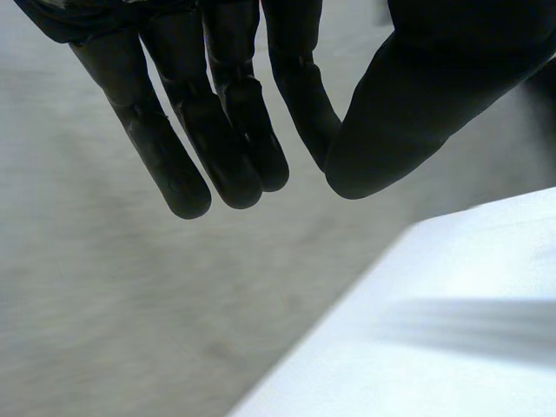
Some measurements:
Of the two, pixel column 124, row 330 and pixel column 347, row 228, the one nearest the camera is pixel column 124, row 330.
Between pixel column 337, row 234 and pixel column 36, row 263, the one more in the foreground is pixel column 36, row 263.
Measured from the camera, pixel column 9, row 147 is 540 mm away.
